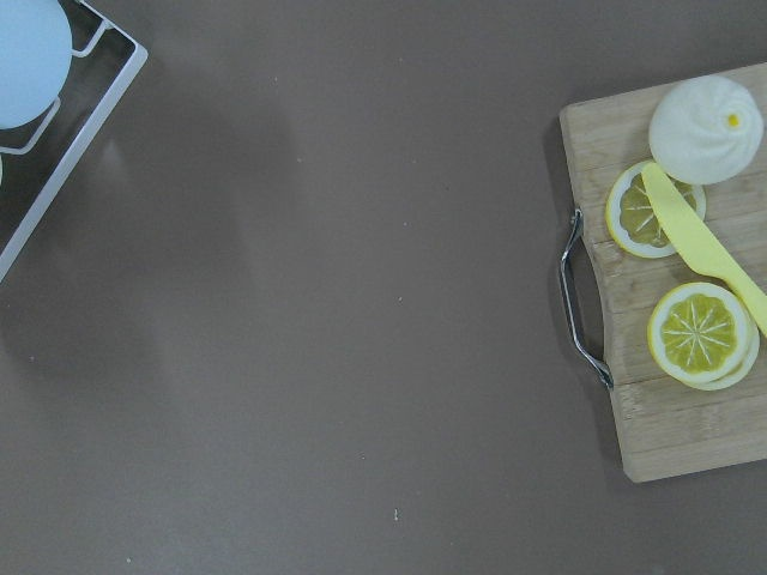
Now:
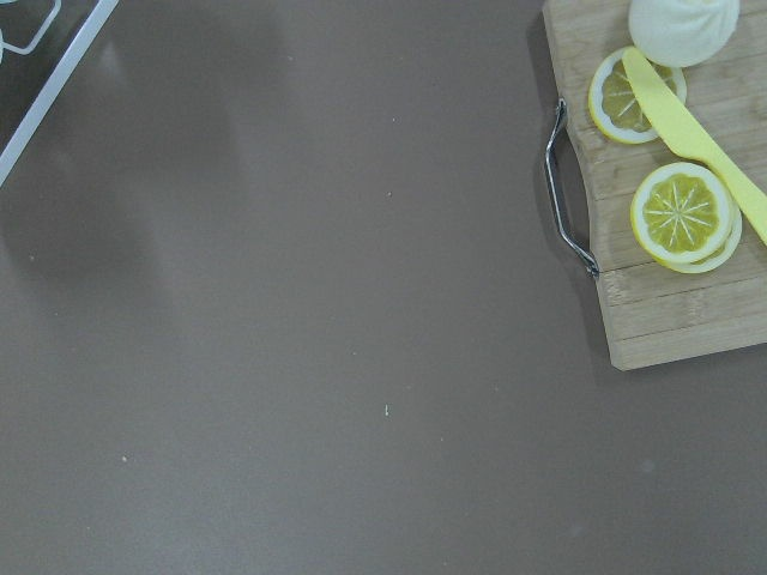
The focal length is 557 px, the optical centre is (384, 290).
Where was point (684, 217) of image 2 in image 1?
[702, 337]
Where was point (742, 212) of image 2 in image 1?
[759, 329]
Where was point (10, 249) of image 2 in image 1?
[9, 348]
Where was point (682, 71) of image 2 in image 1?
[702, 187]
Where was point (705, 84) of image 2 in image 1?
[725, 198]
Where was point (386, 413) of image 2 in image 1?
[395, 518]
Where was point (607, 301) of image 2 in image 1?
[621, 414]
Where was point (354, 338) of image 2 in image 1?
[363, 443]
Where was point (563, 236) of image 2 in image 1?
[578, 347]
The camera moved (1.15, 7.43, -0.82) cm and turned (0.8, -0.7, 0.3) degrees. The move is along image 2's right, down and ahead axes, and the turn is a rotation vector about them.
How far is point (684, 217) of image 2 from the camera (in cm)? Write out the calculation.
In image 1: (702, 337)
Lens distortion: small
Corrected for the turn = (702, 337) rotated by (-0.8, 0.7, -0.3) degrees = (712, 344)
Parallax in y = 344 - 217 = 127 px
Pixels from centre = 344 - 290 = 54 px
Depth = (focal length × move down - pixels from centre × move ahead) / parallax = (557 × 7.43 - 54 × (-0.82)) / 127 = (4138.51 - (-44.28)) / 127 = 4182.79 / 127 = 32.9 cm
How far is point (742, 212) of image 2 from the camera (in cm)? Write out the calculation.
In image 1: (759, 329)
Lens distortion: small
Corrected for the turn = (759, 329) rotated by (-0.8, 0.7, -0.3) degrees = (770, 335)
Parallax in y = 335 - 212 = 123 px
Pixels from centre = 335 - 290 = 45 px
Depth = (focal length × move down - pixels from centre × move ahead) / parallax = (557 × 7.43 - 45 × (-0.82)) / 123 = (4138.51 - (-36.9)) / 123 = 4175.41 / 123 = 33.9 cm
